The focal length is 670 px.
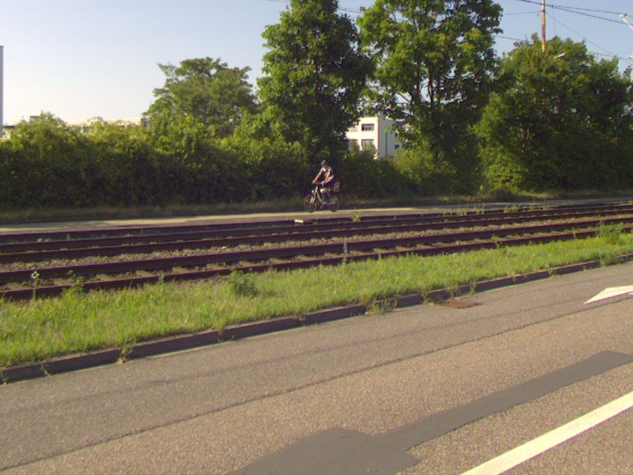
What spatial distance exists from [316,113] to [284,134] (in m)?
1.61

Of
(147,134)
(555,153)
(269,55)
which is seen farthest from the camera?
(555,153)

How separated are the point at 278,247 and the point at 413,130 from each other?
24.7 m

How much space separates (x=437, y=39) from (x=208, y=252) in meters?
20.9

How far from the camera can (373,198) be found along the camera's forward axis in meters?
29.1

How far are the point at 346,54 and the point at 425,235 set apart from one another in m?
13.3

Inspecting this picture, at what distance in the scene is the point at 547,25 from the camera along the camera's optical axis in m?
40.3

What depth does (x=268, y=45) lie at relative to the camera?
89.2ft

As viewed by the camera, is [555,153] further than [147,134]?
Yes

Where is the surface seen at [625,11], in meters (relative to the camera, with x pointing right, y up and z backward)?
(11.69, 8.26, -25.92)

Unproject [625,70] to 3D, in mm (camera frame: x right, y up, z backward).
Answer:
(18820, 9865, -42048)

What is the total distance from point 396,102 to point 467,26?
5152 mm

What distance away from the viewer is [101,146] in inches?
872

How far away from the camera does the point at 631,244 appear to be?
499 inches

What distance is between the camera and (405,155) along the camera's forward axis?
1273 inches

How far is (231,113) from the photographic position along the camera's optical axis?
244ft

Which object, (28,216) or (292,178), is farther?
(292,178)

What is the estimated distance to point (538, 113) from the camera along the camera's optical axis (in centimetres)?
4027

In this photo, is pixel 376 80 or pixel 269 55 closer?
pixel 269 55

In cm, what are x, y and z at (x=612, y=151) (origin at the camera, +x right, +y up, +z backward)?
(1821, 521, -4299)

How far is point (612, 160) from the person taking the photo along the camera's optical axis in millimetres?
43500

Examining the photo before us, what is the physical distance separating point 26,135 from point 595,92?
3369 cm

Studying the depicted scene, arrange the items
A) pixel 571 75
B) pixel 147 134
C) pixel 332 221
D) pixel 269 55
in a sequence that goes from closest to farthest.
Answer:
pixel 332 221 < pixel 147 134 < pixel 269 55 < pixel 571 75
